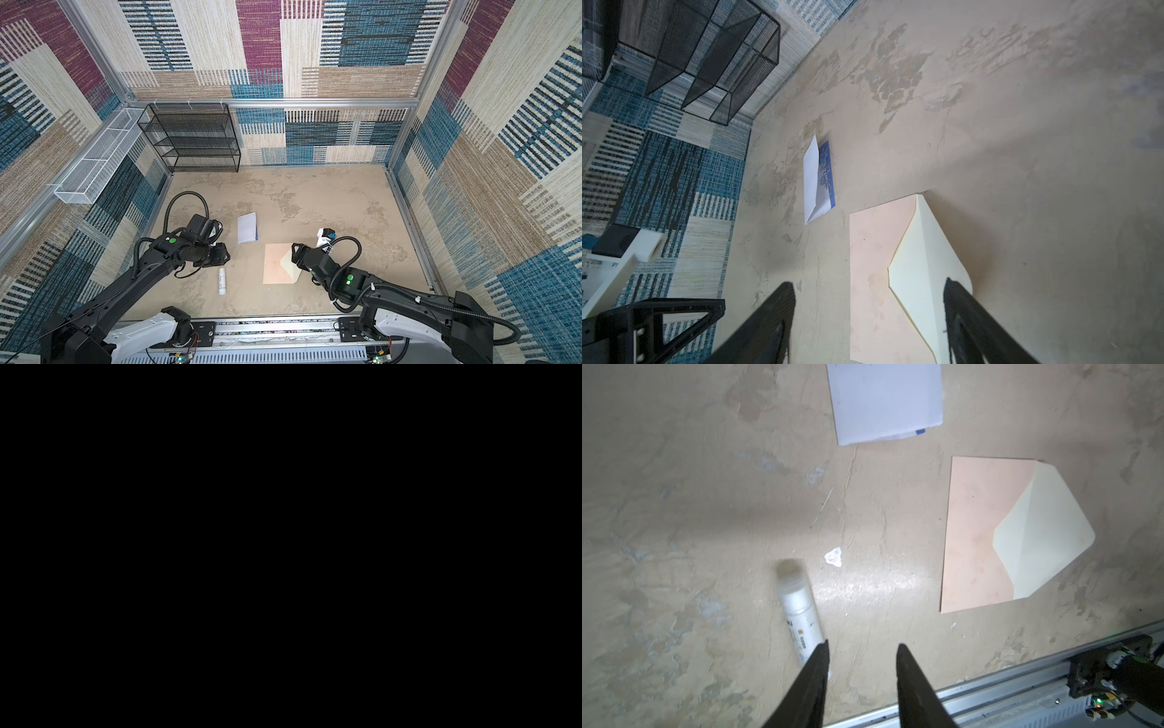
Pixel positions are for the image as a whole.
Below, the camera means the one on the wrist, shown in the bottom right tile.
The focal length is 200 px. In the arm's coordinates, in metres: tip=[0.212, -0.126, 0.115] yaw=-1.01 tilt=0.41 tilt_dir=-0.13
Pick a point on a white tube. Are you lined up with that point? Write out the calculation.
White tube: pixel (799, 613)
Going straight down, the gripper lands at: (829, 580)
Gap right in the picture ≈ -0.027 m
Gap up in the picture ≈ -0.015 m
Picture right, in the arm's axes = (cos(yaw), sin(yaw)) = (cos(-1.01), sin(-1.01)) = (0.532, -0.847)
Picture up, in the arm's axes = (-sin(yaw), cos(yaw)) = (0.847, 0.532)
Move = gap right · picture right + gap up · picture up = -0.027 · (0.532, -0.847) + (-0.015) · (0.847, 0.532) = (-0.027, 0.015) m
New position = tip + move = (0.212, -0.126) + (-0.027, 0.015) = (0.185, -0.111) m
Distance to move = √((-0.027)² + 0.015²) = 0.031 m
Lined up (within 0.02 m)? 0.031 ≥ 0.02, so no
